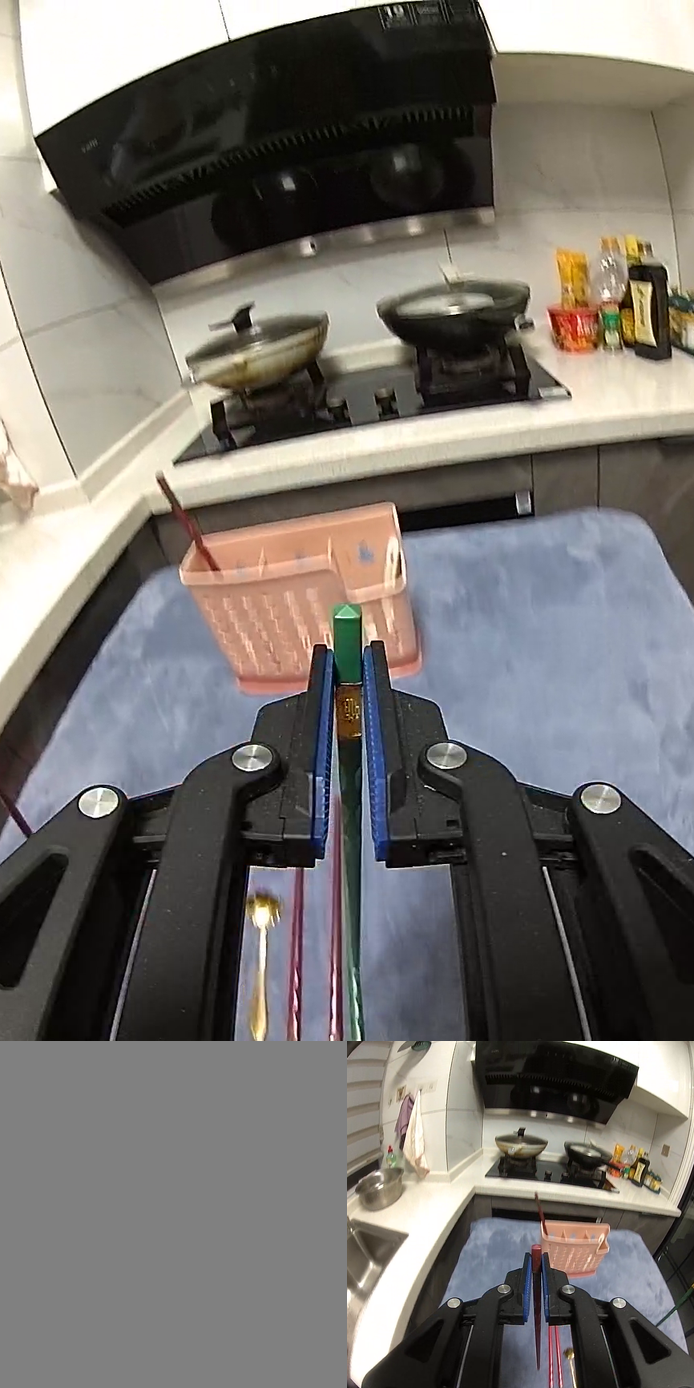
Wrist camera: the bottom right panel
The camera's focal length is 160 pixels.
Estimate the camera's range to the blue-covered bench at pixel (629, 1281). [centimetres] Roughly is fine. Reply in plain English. Around 40 centimeters.
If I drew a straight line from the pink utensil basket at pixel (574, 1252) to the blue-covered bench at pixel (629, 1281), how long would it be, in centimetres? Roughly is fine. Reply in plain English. About 24 centimeters, straight-line.
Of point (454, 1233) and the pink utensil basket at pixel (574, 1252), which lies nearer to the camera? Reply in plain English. The pink utensil basket at pixel (574, 1252) is closer.
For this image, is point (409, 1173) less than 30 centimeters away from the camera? nope
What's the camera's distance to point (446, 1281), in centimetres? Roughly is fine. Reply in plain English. Its depth is about 52 centimeters.
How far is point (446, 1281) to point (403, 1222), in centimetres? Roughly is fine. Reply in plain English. My estimate is 26 centimeters.
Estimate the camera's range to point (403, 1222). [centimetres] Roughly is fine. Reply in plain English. Somewhere near 48 centimeters.
